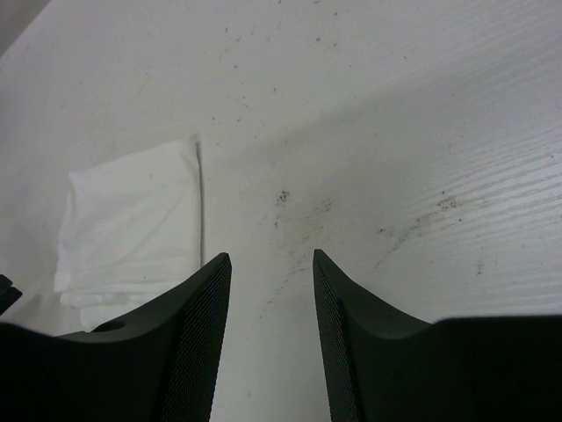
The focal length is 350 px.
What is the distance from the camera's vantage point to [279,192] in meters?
0.227

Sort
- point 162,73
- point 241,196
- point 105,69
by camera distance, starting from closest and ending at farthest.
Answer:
1. point 241,196
2. point 162,73
3. point 105,69

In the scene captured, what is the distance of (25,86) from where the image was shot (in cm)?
51.0

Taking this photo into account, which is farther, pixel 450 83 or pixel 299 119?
pixel 299 119

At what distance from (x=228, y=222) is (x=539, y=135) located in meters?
0.184

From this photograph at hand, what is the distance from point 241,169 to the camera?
0.248 metres

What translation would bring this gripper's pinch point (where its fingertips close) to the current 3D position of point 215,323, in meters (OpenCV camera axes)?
(-0.016, 0.016, -0.040)

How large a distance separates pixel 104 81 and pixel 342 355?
416mm

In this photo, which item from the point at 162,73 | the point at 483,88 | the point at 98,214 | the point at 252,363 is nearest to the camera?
the point at 483,88

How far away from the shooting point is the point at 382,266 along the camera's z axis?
0.600 feet

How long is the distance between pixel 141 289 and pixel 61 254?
0.117m

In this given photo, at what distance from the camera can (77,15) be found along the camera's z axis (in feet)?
1.487

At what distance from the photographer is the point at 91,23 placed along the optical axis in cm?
42.6

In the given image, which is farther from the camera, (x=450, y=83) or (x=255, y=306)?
(x=255, y=306)

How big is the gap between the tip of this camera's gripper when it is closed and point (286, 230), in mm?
70

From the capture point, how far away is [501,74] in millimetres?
167

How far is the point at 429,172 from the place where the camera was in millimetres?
178

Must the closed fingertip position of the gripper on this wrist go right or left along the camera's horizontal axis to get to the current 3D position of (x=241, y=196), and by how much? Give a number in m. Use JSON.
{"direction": "left", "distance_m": 0.024}

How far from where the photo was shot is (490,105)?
168mm

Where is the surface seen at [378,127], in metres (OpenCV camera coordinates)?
(0.055, -0.049, 0.198)

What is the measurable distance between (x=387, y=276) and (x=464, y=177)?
63 millimetres

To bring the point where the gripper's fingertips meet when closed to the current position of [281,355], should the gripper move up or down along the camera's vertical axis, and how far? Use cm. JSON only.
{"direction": "down", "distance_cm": 6.5}

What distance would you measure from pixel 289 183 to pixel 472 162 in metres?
0.105

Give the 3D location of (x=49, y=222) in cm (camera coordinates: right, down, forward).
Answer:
(-26.9, 1.0, 39.4)

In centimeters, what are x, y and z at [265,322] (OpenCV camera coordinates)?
(-1.1, 6.7, 21.6)

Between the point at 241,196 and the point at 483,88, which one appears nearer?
the point at 483,88

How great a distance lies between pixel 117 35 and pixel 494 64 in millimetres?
382
